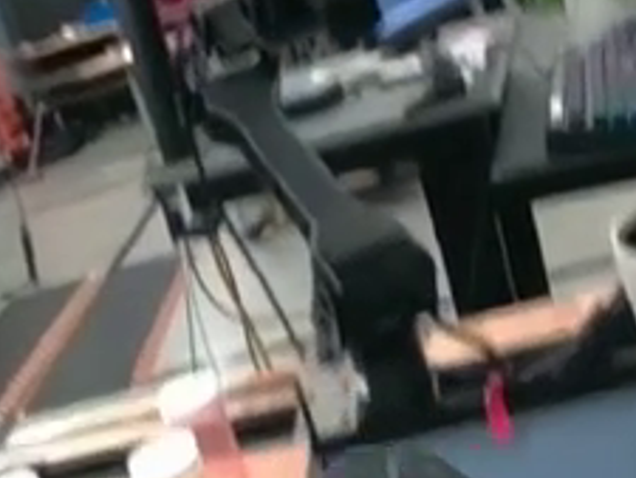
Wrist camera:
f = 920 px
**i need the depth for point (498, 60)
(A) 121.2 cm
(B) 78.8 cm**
A

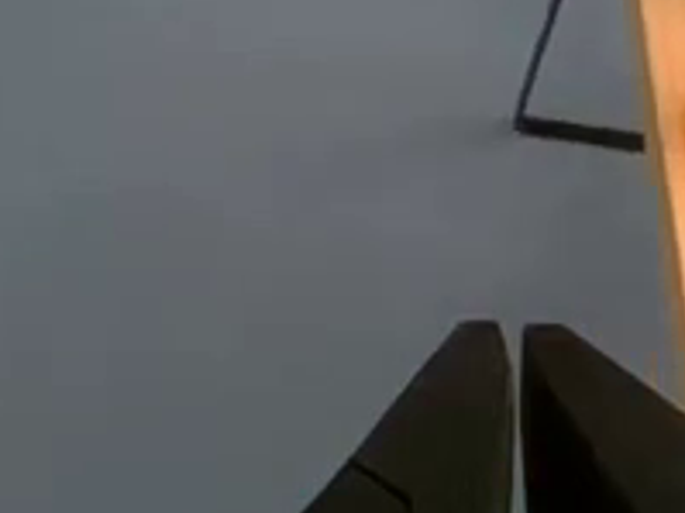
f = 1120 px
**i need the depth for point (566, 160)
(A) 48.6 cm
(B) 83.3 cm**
A

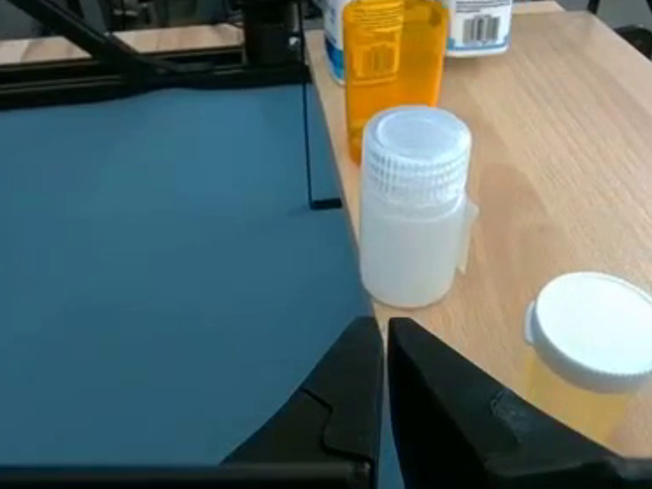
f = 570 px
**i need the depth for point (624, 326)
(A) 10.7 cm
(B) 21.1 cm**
A

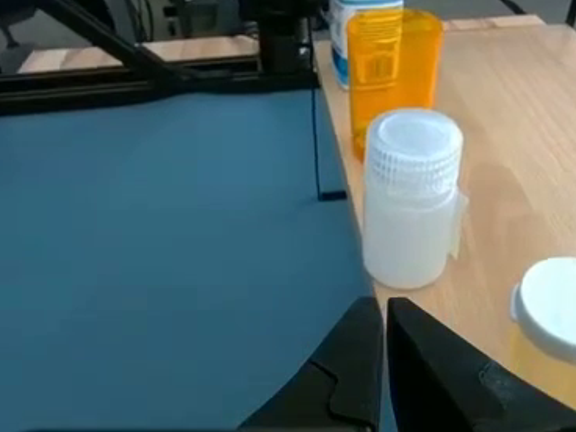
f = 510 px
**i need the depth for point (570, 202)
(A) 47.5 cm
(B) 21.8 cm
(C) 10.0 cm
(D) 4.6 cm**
B

